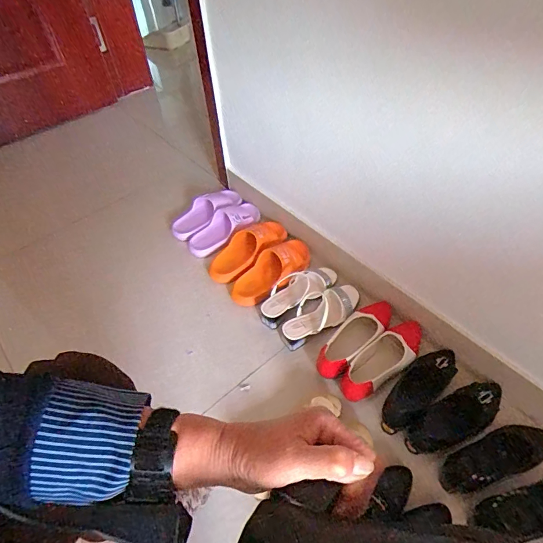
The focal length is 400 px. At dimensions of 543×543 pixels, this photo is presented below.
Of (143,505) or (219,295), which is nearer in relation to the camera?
(143,505)

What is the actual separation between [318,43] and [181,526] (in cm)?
90.8

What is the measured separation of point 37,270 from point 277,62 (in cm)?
99.2

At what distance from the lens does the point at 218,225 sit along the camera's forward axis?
1.149 metres

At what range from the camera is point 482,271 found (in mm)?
1009

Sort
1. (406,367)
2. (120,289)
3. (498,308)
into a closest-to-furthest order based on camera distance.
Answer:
(406,367) → (498,308) → (120,289)

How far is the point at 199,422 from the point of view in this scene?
32.4 cm

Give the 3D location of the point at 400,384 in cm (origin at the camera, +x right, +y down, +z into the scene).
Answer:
(27.2, 23.8, 84.1)

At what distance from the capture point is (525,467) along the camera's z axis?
73.7 cm

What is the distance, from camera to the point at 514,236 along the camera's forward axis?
3.120 feet

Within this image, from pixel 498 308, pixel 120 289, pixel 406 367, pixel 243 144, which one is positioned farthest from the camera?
pixel 120 289

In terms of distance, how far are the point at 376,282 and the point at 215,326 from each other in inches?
18.08

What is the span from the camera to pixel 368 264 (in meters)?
1.114

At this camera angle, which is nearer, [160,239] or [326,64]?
[326,64]

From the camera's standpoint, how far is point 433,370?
84.7 centimetres

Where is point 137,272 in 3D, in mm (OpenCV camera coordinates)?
(-448, 3, 1331)

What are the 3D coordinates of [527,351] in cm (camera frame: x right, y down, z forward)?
(63.7, 20.0, 99.5)

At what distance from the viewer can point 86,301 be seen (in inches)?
54.99

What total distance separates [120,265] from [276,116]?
731 mm

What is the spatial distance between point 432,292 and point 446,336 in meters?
0.119

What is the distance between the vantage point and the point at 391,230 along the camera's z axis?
3.524 feet

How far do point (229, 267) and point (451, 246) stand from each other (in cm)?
57.9

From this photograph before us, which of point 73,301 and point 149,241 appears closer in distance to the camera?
point 149,241
